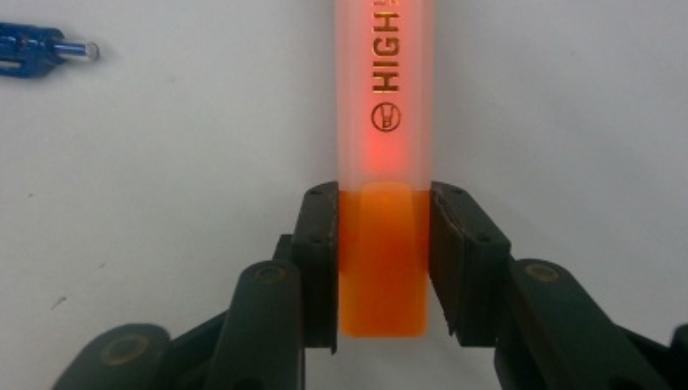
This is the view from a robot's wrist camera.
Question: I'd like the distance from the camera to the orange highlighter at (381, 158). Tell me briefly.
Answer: Looks like 82 mm.

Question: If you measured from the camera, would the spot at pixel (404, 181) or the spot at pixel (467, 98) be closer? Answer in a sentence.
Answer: It's the spot at pixel (404, 181).

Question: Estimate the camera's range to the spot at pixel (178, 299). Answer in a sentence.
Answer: I'd estimate 128 mm.

